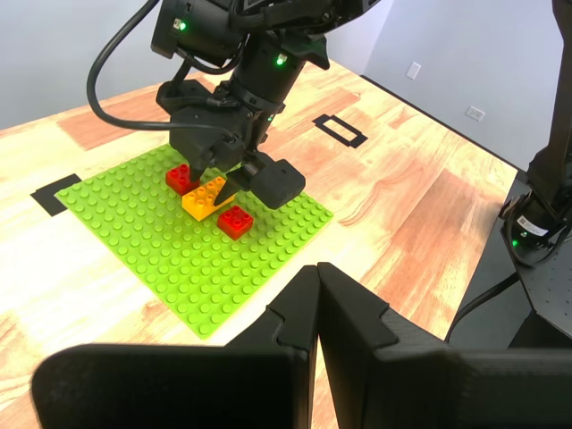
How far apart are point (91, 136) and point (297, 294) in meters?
0.51

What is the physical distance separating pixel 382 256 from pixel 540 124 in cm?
232.4

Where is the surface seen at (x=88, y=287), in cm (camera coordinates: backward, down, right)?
(-34.8, 7.3, -19.4)

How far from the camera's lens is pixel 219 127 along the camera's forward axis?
30.9 cm

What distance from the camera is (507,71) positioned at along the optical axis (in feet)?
7.04

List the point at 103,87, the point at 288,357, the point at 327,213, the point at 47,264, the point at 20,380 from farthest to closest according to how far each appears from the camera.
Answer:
the point at 103,87, the point at 327,213, the point at 47,264, the point at 20,380, the point at 288,357

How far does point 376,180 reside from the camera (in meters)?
0.59

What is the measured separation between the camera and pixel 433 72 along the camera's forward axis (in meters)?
2.42

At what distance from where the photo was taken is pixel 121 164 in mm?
466

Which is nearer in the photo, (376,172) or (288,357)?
(288,357)

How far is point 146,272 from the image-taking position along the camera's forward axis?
14.73 inches

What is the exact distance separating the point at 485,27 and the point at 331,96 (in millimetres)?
1969

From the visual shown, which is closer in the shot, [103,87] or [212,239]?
[212,239]

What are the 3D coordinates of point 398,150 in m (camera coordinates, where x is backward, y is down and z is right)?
(-0.668, -0.120, 0.218)

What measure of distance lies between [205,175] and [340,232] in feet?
0.67

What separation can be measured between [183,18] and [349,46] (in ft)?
7.76

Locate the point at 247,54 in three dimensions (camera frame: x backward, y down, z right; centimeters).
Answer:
(-31.3, -14.3, -3.2)

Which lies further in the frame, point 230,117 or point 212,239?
point 212,239

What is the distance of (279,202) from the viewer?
1.155 ft

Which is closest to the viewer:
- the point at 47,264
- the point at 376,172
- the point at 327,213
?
the point at 47,264

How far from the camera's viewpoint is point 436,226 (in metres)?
0.55

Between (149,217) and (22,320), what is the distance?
0.520 ft

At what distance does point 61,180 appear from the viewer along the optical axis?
16.87 inches
